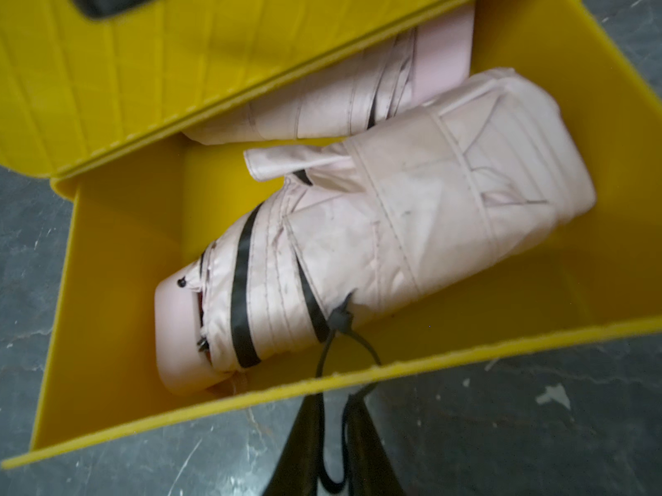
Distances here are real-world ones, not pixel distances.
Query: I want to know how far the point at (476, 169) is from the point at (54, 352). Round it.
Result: I get 15 cm.
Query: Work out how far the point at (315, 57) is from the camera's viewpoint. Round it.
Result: 8 cm or so.
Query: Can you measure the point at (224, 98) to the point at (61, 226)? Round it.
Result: The distance is about 21 cm.
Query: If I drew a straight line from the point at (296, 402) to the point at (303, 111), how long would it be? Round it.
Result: I get 12 cm.
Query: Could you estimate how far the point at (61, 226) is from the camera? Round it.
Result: Estimated at 21 cm.
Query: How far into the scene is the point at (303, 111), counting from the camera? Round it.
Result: Close to 13 cm.
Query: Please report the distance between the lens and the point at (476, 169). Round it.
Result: It's 9 cm away.
